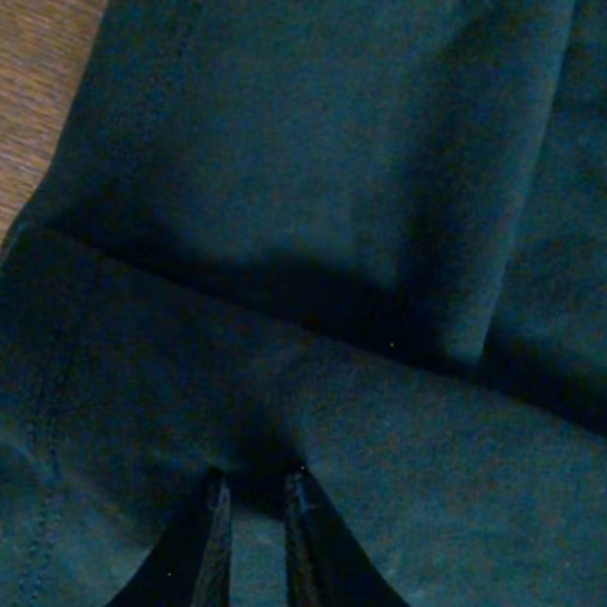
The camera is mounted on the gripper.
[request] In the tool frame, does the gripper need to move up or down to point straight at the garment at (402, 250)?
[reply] up
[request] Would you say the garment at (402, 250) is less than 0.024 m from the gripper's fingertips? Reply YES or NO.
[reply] NO
